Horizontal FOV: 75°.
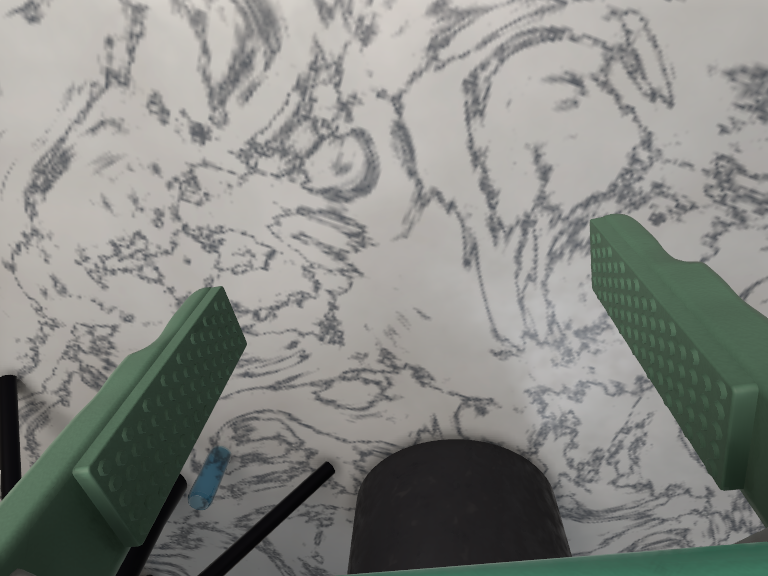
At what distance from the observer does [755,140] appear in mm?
879

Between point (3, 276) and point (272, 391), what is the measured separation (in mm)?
644

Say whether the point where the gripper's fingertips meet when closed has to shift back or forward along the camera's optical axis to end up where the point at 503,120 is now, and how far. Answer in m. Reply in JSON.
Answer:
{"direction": "forward", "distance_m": 0.742}

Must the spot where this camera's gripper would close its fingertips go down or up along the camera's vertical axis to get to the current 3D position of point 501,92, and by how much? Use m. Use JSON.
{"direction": "up", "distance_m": 0.338}

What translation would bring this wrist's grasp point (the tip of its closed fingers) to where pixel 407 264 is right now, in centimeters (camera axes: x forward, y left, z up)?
(88.8, -4.3, 4.8)

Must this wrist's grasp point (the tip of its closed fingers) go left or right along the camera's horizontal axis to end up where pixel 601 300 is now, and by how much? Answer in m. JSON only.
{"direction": "right", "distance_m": 0.053}

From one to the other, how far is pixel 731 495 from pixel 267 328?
4.103 ft

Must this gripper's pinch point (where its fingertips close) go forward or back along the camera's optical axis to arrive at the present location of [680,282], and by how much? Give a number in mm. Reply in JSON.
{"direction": "back", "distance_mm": 50}

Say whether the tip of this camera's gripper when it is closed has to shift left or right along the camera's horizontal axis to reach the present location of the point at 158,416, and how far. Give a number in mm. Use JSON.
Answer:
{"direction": "left", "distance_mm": 55}

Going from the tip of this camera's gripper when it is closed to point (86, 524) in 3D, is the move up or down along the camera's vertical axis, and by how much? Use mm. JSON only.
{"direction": "down", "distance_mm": 43}

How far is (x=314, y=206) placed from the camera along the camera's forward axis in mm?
987

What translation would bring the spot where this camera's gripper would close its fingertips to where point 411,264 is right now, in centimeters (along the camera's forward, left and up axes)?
(88.8, -5.1, 4.8)

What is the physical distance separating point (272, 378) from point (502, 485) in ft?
1.93

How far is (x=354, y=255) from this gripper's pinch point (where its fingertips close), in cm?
89.1

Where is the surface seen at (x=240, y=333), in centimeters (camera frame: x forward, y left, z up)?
(15.6, 4.5, -1.4)

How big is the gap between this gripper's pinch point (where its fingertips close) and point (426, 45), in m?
0.81

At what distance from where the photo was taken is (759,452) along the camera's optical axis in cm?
7.4

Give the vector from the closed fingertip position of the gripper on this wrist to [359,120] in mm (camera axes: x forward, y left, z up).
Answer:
(757, 50, 302)

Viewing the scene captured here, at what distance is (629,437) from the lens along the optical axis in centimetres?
121.9

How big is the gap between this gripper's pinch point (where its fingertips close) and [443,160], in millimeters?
824
